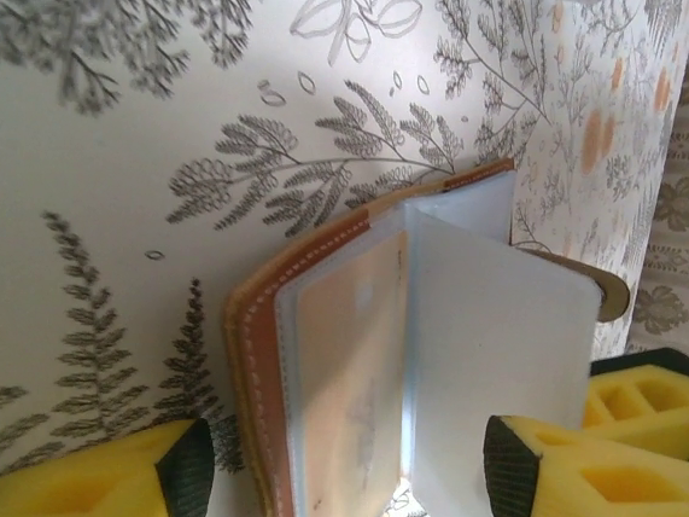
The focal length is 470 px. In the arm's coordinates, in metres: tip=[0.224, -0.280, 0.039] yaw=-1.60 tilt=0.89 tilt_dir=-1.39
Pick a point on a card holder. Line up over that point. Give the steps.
Card holder: pixel (260, 393)
Spot straight below the gripper: (309, 419)
Gap right in the picture: about -0.012 m
Gap up in the picture: about 0.013 m
Picture right, in the arm's axes = (cos(yaw), sin(yaw)) = (cos(-1.60), sin(-1.60)) = (-0.029, -1.000)
Picture up, in the arm's axes = (-sin(yaw), cos(yaw)) = (1.000, -0.029)
Move = gap right * picture right + gap up * picture up = -0.012 * (-0.029, -1.000) + 0.013 * (1.000, -0.029) = (0.013, 0.012) m
New position = tip + move = (0.224, -0.280) + (0.013, 0.012) = (0.237, -0.268) m
Length of the move = sqrt(0.013^2 + 0.012^2) = 0.018 m
Lined up before moving (within 0.02 m)? 0.018 < 0.02, so yes
